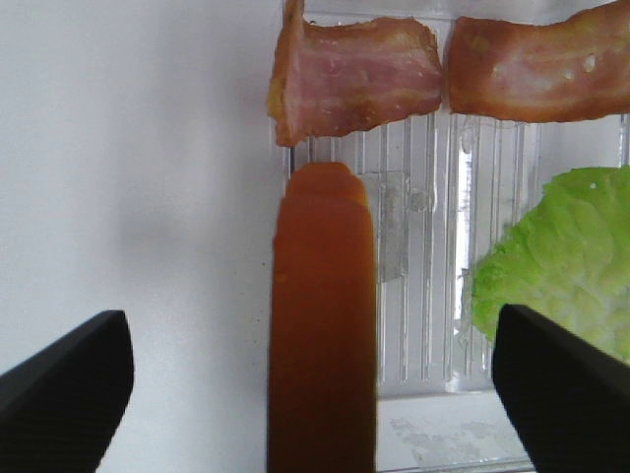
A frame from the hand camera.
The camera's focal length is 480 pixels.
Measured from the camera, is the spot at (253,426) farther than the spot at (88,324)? Yes.
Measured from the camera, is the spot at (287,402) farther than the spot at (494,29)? No.
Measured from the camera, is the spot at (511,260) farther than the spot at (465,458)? Yes.
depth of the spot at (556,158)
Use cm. Approx. 23.4 cm.
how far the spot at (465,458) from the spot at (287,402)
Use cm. Approx. 13.6 cm.
